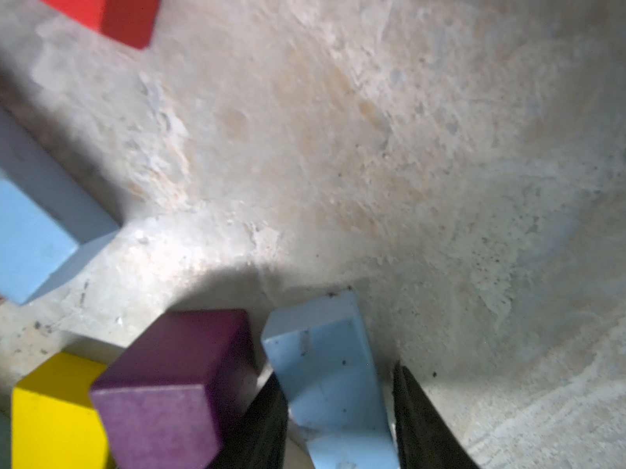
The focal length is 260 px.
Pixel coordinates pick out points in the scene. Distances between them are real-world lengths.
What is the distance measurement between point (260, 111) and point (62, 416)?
108 millimetres

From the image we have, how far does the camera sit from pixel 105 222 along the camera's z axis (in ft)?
0.265

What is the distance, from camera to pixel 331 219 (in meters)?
0.081

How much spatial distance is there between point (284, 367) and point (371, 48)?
0.086 m

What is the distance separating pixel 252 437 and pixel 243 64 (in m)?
0.090

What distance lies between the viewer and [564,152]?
70mm

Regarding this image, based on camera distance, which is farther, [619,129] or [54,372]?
[54,372]

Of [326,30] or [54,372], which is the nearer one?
[326,30]

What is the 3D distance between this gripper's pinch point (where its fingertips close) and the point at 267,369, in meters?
0.025

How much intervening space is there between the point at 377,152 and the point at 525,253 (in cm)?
5.7

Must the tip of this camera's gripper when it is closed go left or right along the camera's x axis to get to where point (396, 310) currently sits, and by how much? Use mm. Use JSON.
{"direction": "right", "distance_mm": 20}

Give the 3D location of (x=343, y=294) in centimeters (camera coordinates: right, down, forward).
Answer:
(1.0, 1.8, 8.4)

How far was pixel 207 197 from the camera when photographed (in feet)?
0.269

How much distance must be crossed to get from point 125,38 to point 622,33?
4.83 inches

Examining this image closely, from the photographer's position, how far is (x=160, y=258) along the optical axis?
0.089 metres

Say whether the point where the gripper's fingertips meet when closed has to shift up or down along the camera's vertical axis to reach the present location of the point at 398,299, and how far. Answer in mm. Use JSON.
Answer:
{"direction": "up", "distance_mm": 29}

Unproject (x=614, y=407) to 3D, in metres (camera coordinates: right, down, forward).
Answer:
(0.118, 0.063, 0.094)

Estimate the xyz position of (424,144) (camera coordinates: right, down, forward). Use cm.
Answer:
(3.2, -2.4, 7.2)

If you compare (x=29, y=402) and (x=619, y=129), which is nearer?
(x=619, y=129)

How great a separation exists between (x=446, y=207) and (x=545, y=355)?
0.067 metres

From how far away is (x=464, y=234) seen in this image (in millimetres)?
79

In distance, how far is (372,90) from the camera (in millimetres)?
70

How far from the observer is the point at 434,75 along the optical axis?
0.067m

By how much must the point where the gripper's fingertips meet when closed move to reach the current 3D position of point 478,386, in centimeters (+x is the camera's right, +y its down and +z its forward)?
(5.4, 0.4, 0.0)

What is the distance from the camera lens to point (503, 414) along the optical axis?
0.323 ft
